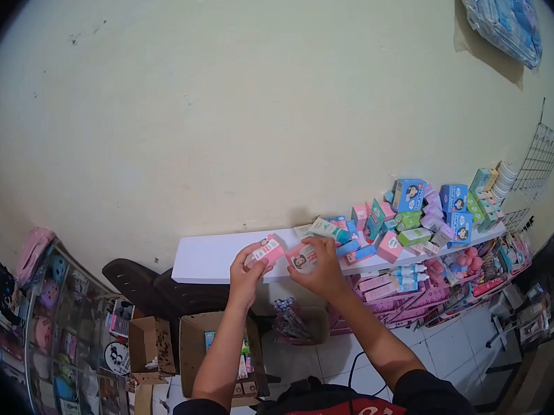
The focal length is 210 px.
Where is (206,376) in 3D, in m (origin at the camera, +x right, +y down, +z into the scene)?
(-0.143, 0.333, 0.305)

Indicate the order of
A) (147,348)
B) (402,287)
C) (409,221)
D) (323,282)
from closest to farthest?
(323,282) → (409,221) → (402,287) → (147,348)

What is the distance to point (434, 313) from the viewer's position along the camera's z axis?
103.6 centimetres

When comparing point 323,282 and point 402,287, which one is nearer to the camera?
point 323,282

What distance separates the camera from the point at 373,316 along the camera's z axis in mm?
361

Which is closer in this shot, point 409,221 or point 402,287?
point 409,221

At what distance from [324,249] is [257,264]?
0.140 meters

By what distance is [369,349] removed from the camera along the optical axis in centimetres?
33.6

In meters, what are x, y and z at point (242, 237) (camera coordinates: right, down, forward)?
(-0.110, 0.095, 0.676)

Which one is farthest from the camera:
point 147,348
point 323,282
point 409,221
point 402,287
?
point 147,348

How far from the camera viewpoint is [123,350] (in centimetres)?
98.9

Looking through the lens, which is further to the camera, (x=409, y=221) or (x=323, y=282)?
(x=409, y=221)

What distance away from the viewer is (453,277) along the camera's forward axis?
57.9 centimetres

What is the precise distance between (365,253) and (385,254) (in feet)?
0.176

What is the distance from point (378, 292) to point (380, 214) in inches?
12.35

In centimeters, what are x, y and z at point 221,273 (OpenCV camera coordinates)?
(-17.7, 21.1, 64.1)

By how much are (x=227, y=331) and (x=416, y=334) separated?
4.843 ft

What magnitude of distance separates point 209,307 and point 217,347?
2.082 feet

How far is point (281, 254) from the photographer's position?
467 mm

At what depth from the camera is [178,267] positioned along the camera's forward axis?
0.604 metres

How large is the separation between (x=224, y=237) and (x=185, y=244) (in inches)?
5.17

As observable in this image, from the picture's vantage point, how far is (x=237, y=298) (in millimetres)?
409

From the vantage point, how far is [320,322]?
1.258m
